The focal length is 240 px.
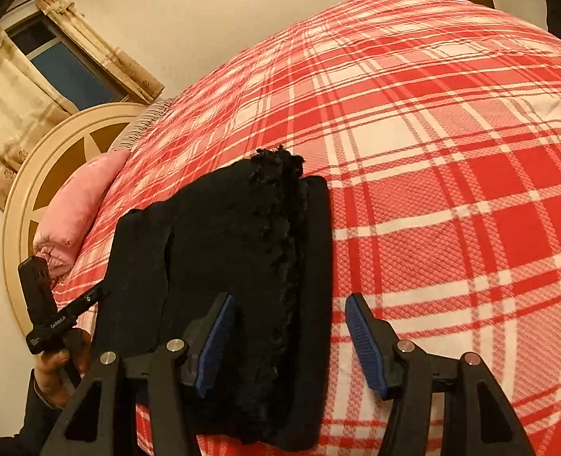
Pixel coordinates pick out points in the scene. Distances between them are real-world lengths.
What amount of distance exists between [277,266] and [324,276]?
0.087 ft

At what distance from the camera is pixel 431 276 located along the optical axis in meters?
0.101

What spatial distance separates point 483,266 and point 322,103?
226 millimetres

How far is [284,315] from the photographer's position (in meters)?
0.116

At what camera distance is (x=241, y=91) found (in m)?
0.453

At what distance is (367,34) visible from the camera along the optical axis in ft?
1.066

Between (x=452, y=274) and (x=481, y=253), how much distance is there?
20 mm

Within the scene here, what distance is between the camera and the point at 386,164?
15.0cm

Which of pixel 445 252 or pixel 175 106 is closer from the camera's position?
pixel 445 252

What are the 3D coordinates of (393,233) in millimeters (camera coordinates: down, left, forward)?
(3, -62, 124)

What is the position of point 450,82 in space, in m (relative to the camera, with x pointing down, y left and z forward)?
(-0.142, -0.161, 0.157)

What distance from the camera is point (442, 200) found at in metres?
0.115

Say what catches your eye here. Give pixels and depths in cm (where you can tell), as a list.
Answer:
- pink pillow (78, 209)
- curtained window (50, 59)
- round cream headboard (50, 154)
- pants (231, 264): 14.3 cm

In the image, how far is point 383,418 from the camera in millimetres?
79

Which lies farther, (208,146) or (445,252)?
(208,146)

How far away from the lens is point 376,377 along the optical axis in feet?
0.211

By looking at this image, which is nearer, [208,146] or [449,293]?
[449,293]

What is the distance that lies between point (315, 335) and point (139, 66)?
7.127 feet
